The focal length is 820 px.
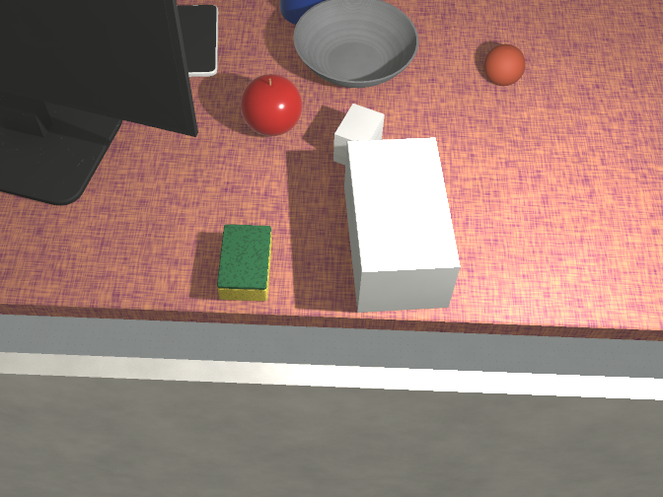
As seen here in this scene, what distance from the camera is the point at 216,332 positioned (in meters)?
1.907

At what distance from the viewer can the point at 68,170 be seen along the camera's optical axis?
1.046 meters

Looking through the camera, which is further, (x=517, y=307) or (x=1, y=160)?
(x=1, y=160)

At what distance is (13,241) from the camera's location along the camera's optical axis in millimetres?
997

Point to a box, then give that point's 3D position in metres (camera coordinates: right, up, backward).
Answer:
(400,225), at (0.076, 0.026, -0.913)

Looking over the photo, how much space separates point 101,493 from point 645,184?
0.786m

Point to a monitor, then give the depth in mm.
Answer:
[48,65], 934 mm

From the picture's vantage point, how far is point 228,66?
1168 millimetres

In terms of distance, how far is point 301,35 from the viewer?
3.791 ft

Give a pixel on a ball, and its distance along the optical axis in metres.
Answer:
(504, 64), 1.115 metres

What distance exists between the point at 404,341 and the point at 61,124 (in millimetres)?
1043

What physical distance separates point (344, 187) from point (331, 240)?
0.078 meters

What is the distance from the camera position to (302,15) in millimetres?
1200

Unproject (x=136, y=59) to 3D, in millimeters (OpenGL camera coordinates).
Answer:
(-209, 203, -885)

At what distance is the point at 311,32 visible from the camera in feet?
3.851

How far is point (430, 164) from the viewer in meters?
0.962

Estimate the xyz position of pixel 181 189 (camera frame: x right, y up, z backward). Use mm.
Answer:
(-191, 74, -1045)

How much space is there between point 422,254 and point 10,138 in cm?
56.7

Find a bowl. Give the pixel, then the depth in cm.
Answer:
(355, 41), 119.5 cm

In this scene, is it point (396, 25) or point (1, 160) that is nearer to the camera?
point (1, 160)
